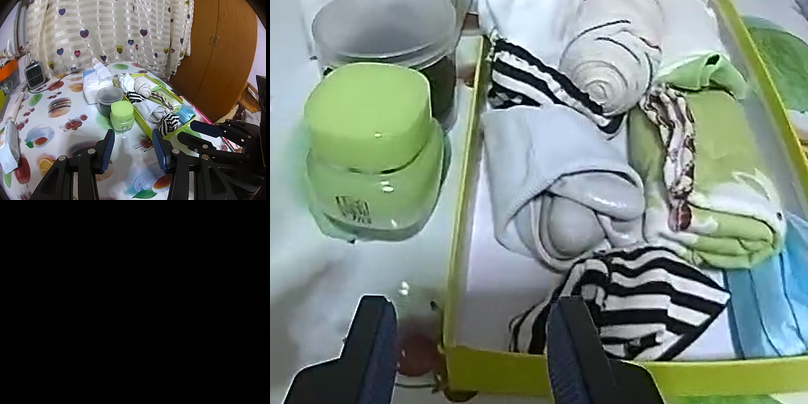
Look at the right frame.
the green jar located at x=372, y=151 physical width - 2.3 inches
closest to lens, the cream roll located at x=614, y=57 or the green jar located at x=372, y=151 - the green jar
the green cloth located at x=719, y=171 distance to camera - 8.7 inches
